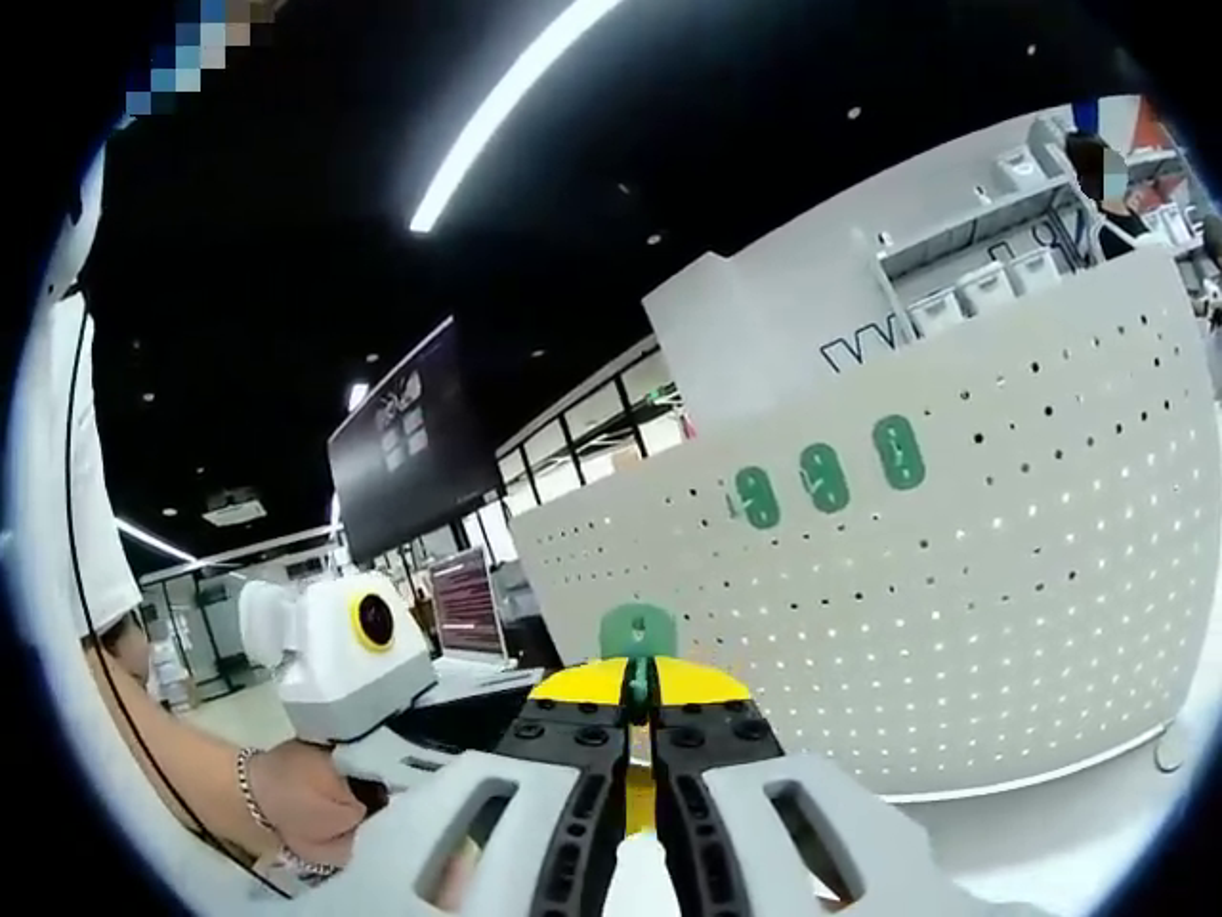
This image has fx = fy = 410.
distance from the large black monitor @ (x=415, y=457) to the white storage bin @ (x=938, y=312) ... 219.7 cm
